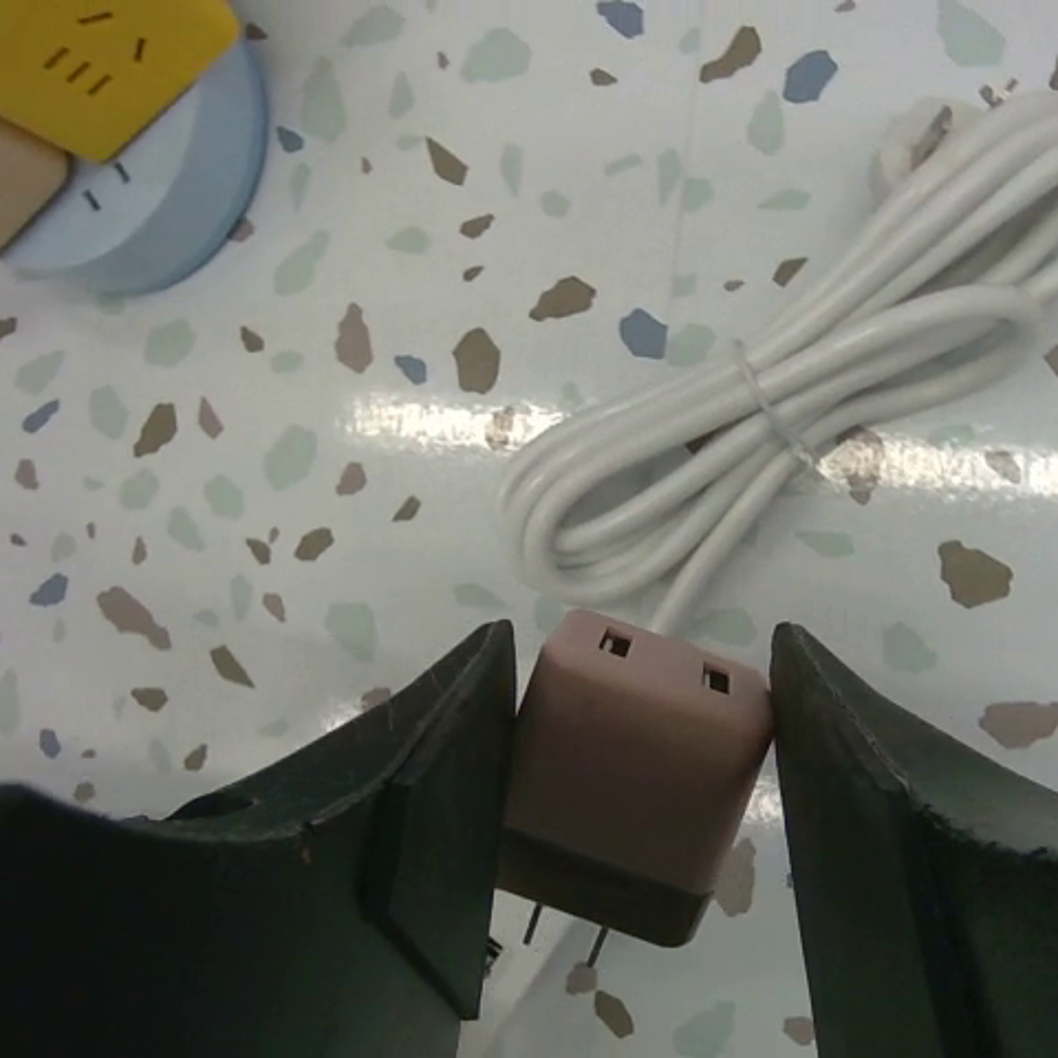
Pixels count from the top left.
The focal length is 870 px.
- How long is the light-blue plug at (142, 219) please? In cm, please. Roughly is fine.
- Around 8 cm long.
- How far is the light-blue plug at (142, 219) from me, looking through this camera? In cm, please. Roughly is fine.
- It's roughly 24 cm from the lens.
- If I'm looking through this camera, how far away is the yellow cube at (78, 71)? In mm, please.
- 215 mm.
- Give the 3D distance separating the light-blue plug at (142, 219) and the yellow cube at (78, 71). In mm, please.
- About 39 mm apart.
